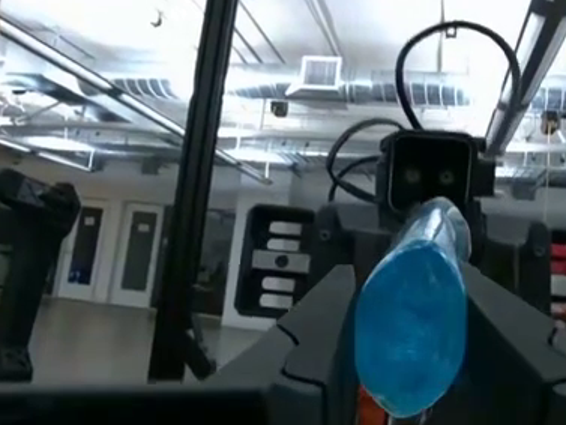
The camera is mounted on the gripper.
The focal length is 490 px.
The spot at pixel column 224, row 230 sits 5.4 m from the camera.
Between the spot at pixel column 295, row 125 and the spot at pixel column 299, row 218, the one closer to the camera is the spot at pixel column 299, row 218.
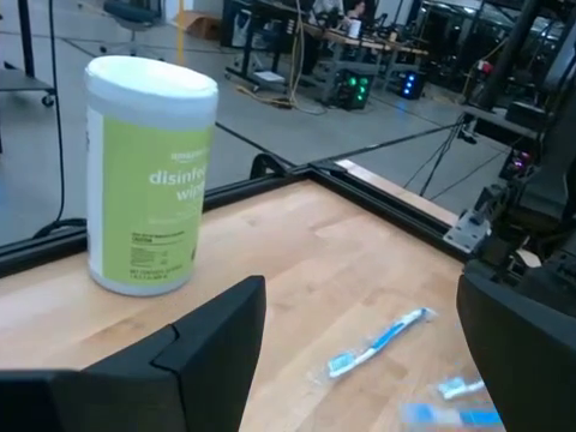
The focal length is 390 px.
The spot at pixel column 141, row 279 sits 0.4 m from the camera.
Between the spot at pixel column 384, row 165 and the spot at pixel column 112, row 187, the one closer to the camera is the spot at pixel column 112, row 187.
